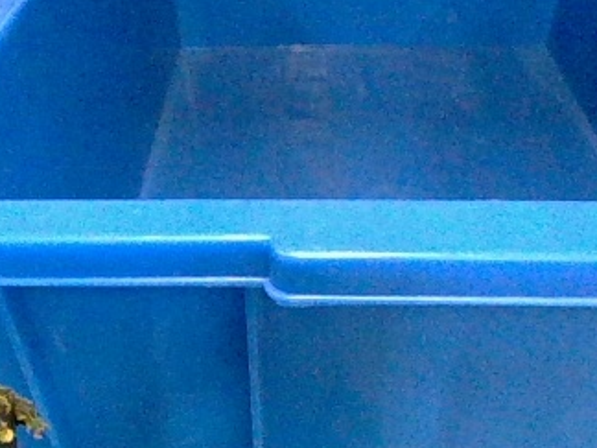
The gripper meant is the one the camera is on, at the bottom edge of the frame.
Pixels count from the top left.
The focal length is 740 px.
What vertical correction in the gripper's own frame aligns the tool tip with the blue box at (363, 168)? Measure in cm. Down by 12.2 cm
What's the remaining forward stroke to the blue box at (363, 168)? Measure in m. Around 0.390 m
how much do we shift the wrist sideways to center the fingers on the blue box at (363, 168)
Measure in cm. Right by 5.4 cm
